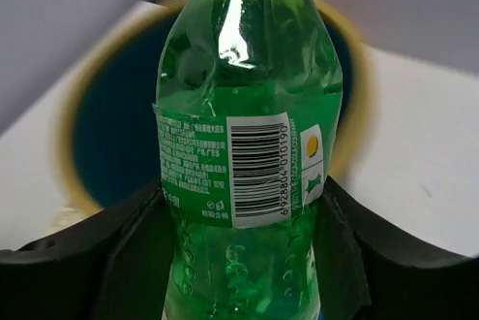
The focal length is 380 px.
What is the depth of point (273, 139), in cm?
9.7
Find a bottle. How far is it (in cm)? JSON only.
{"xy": [250, 78], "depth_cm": 9.4}
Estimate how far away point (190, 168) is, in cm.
10.2
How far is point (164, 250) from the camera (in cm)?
11.6
